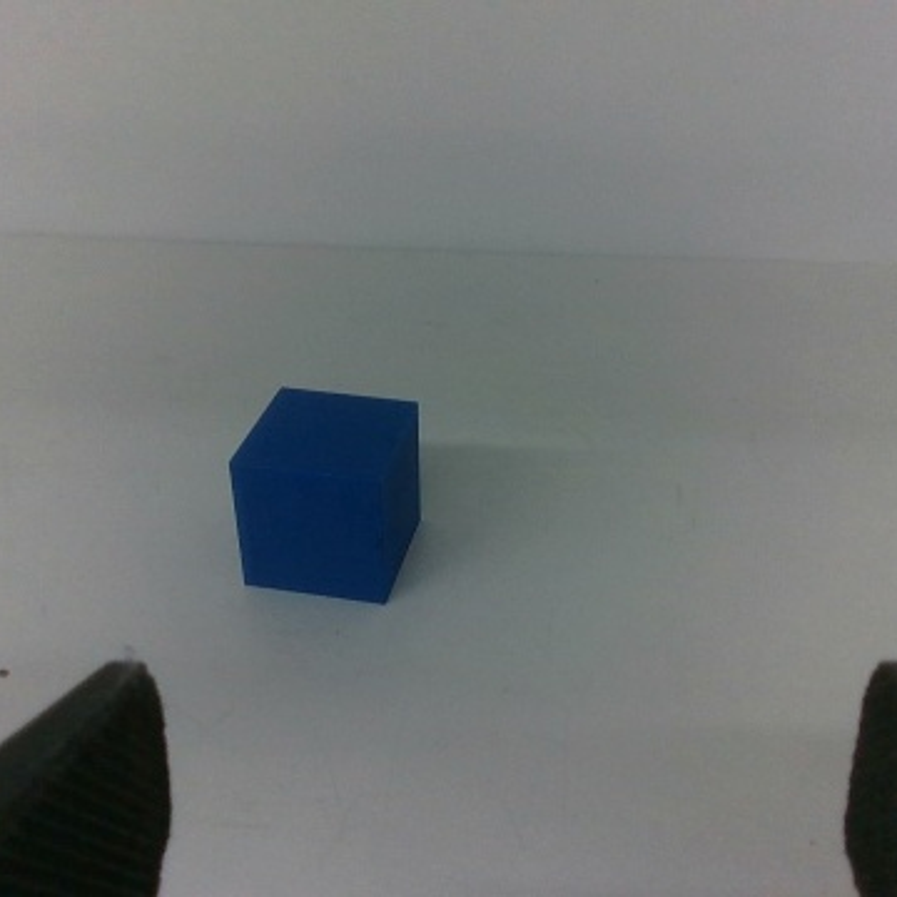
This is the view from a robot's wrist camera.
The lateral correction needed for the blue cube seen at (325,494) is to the left.
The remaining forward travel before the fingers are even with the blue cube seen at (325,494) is 22.8 centimeters.
